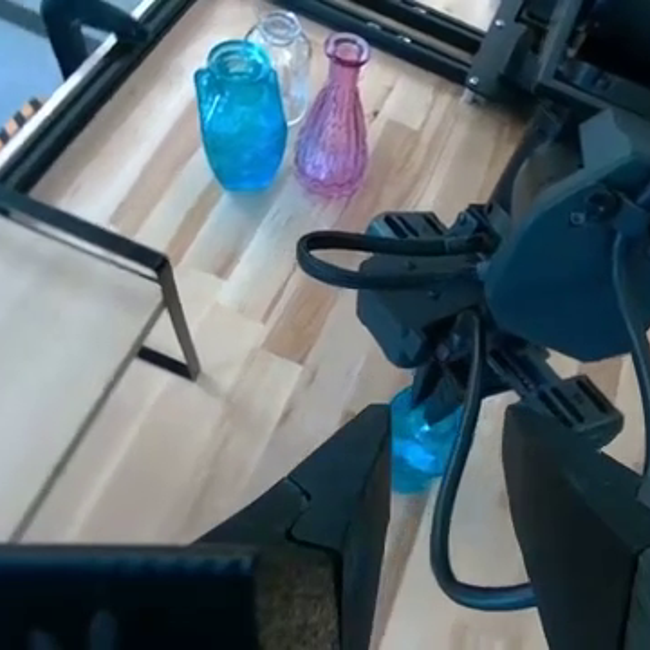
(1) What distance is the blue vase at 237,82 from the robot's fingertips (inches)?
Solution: I'd put it at 16.5 inches.
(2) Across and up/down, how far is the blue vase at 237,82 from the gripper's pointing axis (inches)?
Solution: You'd move 5.4 inches left and 3.2 inches up.
